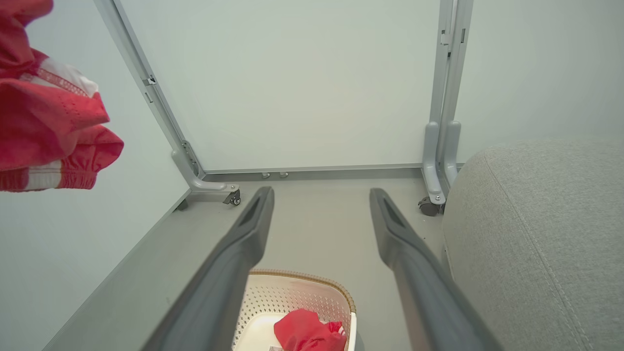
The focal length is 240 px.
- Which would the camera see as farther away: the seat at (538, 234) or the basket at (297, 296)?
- the basket
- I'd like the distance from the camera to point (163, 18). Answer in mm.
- 743 millimetres
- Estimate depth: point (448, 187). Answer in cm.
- 75.8 centimetres
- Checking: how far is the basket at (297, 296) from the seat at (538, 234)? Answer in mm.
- 440 millimetres
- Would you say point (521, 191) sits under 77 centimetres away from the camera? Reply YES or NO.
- YES
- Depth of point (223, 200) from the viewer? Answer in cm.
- 99.0 centimetres
